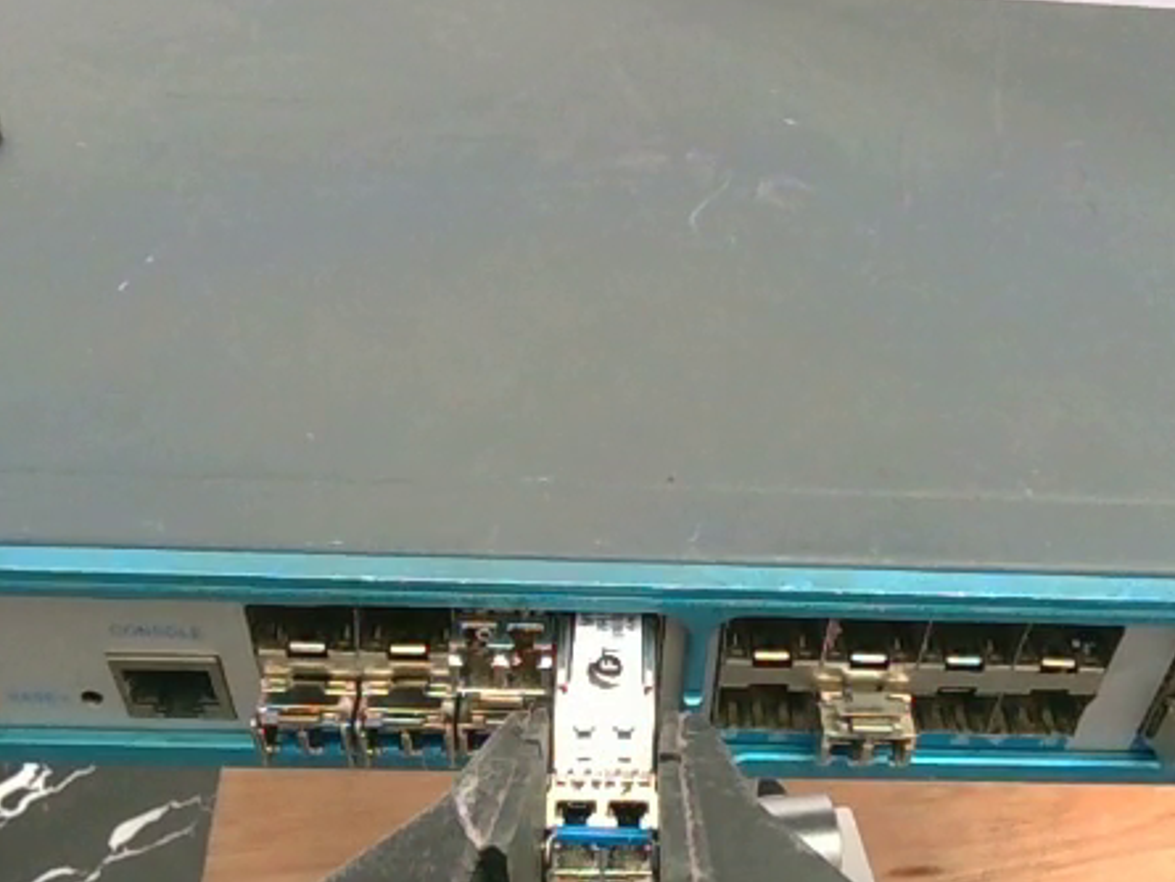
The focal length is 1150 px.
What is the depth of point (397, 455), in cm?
16.8
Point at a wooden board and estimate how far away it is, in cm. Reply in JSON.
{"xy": [962, 841], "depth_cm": 49.8}
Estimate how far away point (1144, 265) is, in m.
0.229
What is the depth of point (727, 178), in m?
0.249
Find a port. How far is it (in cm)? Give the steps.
Position in the image: (170, 685)
Edge pixels: (117, 686), (225, 686)
Span in the image = 225 - 117 = 108 px
Actual span ≈ 1.6 cm
Distance from the camera = focal length · actual span / span in the image = 1150 · 1.6 / 108 = 17.0 cm
